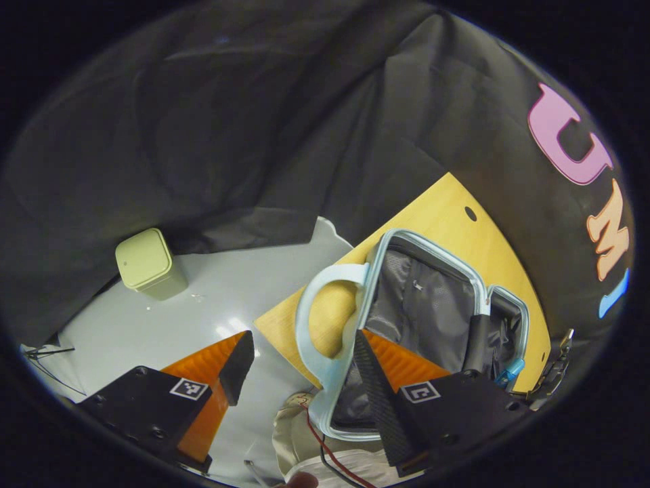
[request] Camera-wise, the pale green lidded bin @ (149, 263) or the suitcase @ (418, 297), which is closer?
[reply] The suitcase
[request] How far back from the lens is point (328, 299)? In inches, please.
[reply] 10.6 in
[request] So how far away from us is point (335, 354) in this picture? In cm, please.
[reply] 23.5 cm
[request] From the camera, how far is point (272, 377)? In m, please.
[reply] 0.712 m
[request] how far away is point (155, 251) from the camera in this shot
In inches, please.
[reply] 23.2 in
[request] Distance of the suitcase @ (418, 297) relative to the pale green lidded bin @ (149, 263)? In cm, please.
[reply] 78.7 cm
